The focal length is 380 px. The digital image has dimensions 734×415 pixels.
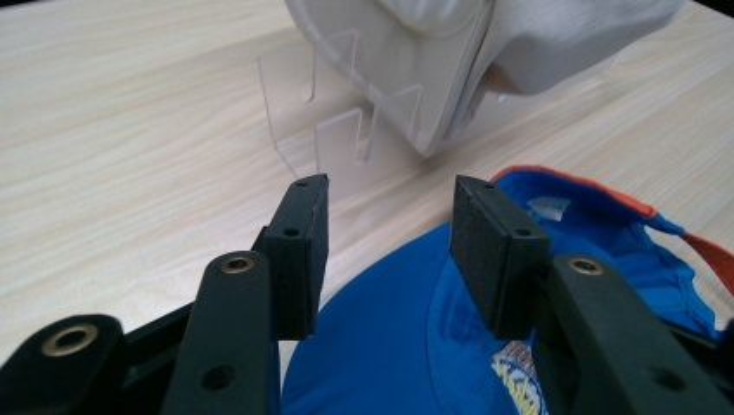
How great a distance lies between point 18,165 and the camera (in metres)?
0.237

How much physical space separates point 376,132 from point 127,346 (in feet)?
0.558

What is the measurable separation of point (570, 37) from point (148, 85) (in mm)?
289

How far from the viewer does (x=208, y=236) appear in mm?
215

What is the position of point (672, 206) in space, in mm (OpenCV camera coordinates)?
(206, -1, 251)

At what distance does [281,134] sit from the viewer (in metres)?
0.265

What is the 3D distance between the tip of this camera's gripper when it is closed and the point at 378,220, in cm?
11.7

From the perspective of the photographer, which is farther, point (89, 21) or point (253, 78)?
point (89, 21)

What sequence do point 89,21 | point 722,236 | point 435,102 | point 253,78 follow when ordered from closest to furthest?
1. point 435,102
2. point 722,236
3. point 253,78
4. point 89,21

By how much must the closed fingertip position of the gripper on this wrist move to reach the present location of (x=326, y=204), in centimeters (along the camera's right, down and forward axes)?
(-2.2, -0.3, 0.0)

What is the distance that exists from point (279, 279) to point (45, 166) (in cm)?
24.7

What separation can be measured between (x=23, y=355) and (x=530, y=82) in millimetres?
182

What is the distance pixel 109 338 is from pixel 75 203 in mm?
214

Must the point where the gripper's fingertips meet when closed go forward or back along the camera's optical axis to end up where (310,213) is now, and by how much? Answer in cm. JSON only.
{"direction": "back", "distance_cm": 2.3}

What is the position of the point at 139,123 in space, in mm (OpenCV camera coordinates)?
(-162, -60, 265)

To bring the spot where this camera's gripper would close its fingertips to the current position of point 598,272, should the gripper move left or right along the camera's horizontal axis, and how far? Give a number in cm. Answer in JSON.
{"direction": "right", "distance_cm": 3.4}

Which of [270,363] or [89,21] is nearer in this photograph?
[270,363]

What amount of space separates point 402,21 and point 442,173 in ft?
0.339

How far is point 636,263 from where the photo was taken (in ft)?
0.709

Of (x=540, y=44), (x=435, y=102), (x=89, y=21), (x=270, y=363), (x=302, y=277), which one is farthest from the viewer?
(x=89, y=21)

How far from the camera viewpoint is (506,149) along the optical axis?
272 millimetres

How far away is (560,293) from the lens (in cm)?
6.8

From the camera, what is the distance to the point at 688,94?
331 mm

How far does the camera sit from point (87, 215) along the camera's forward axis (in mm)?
218

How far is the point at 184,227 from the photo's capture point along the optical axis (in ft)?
0.714

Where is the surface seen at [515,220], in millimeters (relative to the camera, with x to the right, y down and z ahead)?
(33, 3, 85)

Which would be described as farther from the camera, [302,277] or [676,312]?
[676,312]
